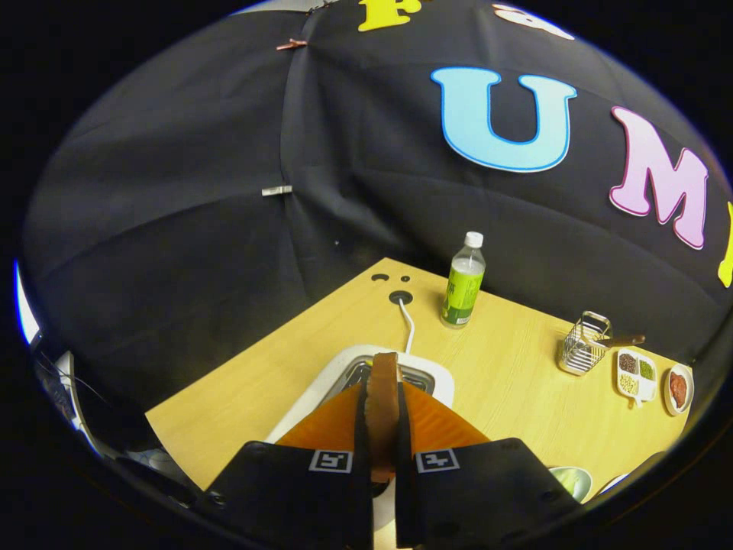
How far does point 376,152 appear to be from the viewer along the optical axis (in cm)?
62.8

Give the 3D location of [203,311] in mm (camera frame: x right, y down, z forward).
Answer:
(-495, 118, 635)

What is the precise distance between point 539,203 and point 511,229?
102 mm

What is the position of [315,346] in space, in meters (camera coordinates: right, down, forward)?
(-0.099, 0.155, 0.455)

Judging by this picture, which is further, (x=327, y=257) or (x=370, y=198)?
(x=327, y=257)

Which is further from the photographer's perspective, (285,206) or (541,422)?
(285,206)

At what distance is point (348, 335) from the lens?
18.85 inches

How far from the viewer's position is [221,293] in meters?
0.675

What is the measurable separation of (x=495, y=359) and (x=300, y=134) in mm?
886

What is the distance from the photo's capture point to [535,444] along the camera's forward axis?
21.7 cm

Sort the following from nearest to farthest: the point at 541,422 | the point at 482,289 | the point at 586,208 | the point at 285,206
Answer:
the point at 541,422, the point at 586,208, the point at 482,289, the point at 285,206

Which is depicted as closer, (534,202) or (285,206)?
(534,202)

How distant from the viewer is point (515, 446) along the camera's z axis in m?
0.055

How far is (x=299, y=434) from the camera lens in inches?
3.27

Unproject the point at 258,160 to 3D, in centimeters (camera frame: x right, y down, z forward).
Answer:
(-33.2, -39.6, 63.4)

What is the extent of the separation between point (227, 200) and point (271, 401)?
597 millimetres

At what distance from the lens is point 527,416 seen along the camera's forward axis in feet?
0.881

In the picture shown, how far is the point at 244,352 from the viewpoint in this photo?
0.436m

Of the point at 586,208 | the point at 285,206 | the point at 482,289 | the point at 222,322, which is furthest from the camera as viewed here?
the point at 285,206

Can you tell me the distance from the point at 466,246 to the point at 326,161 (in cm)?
55.8

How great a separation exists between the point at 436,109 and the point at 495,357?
654 mm

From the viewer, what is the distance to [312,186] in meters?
0.751

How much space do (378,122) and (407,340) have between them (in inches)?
25.26
